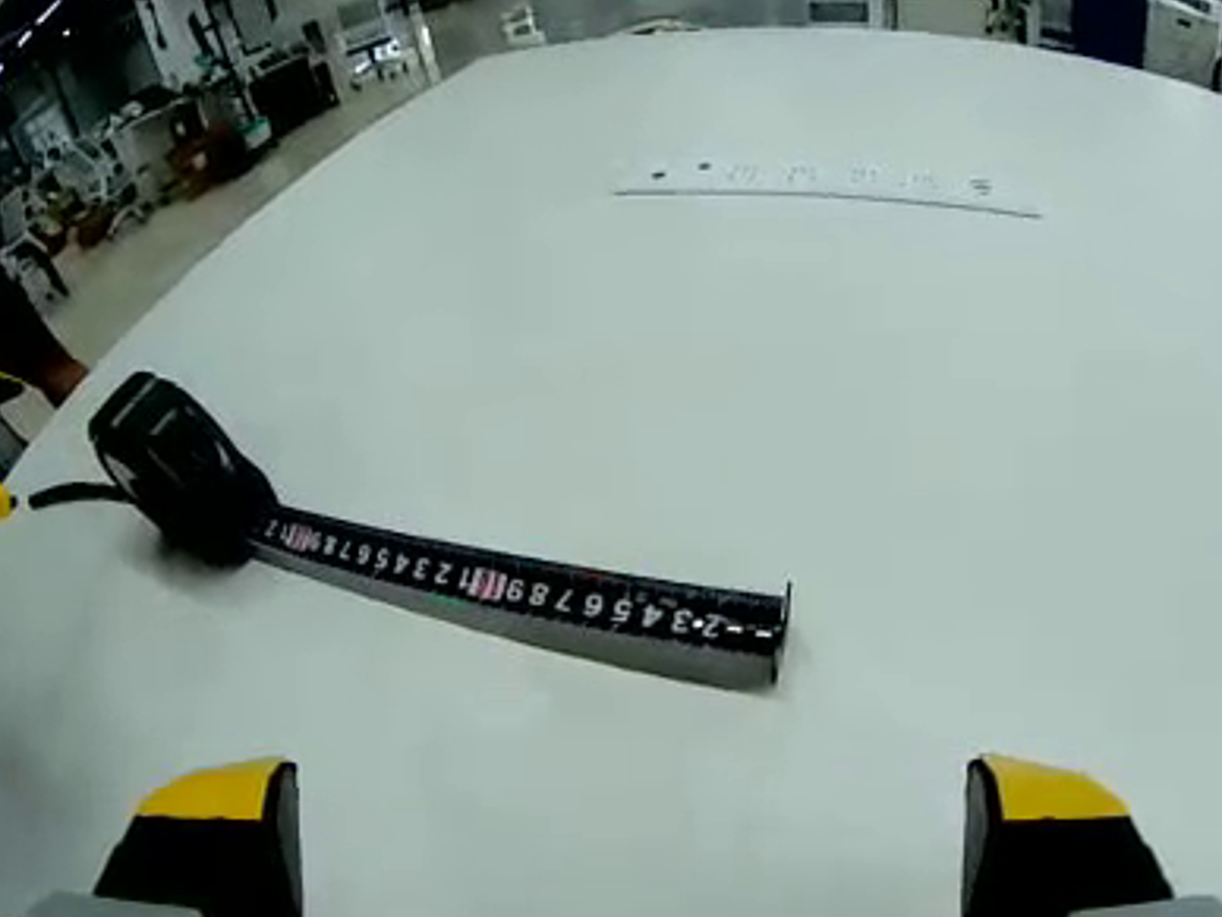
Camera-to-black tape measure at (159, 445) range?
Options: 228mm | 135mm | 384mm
228mm
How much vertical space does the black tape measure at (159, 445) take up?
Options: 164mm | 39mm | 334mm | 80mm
80mm
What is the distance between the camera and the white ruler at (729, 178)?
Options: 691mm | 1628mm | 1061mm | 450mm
450mm
